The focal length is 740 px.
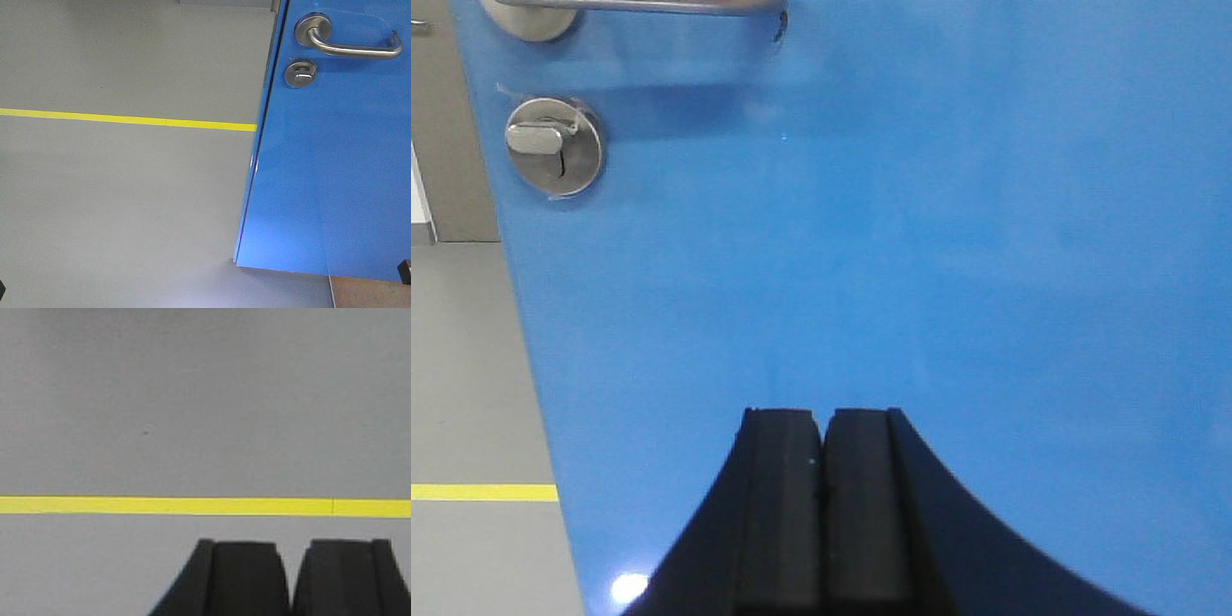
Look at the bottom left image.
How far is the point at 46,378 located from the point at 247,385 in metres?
0.541

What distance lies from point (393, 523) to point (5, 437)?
933mm

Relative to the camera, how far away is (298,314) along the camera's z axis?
2.219 m

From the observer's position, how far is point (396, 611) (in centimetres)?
10.9

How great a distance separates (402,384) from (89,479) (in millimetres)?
795

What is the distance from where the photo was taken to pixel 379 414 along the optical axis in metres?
1.737

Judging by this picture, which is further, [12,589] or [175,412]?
[175,412]

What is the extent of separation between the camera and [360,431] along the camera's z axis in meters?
1.693

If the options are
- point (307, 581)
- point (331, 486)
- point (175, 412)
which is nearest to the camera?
point (307, 581)

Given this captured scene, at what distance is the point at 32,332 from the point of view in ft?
7.501

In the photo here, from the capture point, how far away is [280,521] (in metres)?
1.471

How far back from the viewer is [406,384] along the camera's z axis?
72.22 inches

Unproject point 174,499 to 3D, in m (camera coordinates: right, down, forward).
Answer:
(-0.063, 0.075, 1.564)

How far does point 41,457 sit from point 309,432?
602 millimetres

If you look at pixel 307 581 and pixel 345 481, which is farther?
pixel 345 481

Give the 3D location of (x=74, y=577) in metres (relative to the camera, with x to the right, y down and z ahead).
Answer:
(-0.232, 0.206, 1.416)

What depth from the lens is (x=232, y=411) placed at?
5.964 feet

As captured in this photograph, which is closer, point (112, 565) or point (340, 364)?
point (112, 565)

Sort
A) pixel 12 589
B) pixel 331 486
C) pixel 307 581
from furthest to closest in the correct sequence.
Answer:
pixel 331 486, pixel 12 589, pixel 307 581

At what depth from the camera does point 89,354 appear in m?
2.137

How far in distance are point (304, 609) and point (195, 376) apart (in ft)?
6.156

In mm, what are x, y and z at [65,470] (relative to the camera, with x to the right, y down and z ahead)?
(-302, 16, 1693)

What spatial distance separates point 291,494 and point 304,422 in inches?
10.70
